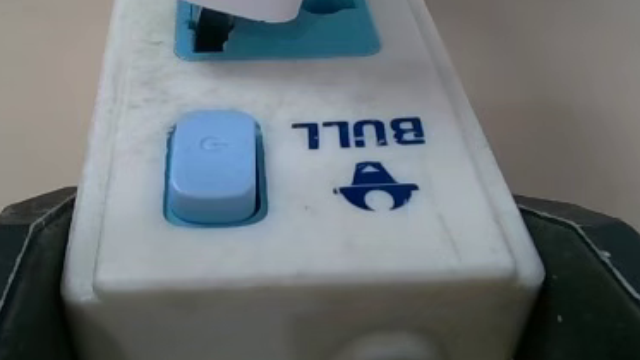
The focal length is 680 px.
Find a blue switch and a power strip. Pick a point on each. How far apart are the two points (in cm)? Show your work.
Blue switch: at (213, 175), depth ≈ 7.8 cm
Power strip: at (381, 252), depth ≈ 7.5 cm
Difference across the image ≈ 2.0 cm
Depth difference = 7.8 − 7.5 = 0.3 cm
Total distance = √(difference across the image² + depth difference²) = √(2.0² + 0.3²) = 2.0 cm
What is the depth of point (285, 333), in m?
0.077
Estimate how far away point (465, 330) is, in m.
0.077
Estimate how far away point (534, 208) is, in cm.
8.4
